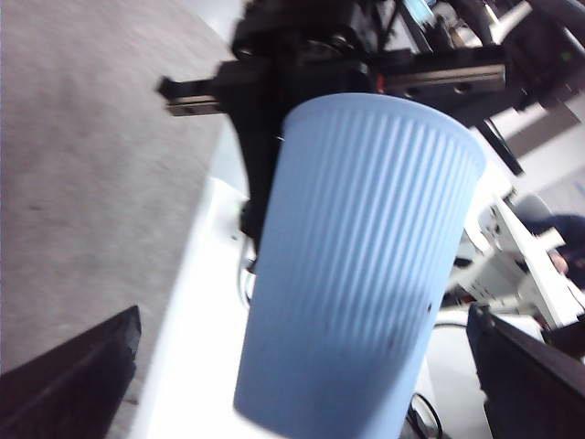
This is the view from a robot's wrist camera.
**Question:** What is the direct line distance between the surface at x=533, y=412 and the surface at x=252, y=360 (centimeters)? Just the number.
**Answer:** 7.7

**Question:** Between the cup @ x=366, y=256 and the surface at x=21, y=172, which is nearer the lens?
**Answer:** cup @ x=366, y=256

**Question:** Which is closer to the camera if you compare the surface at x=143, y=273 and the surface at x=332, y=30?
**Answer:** surface at x=332, y=30

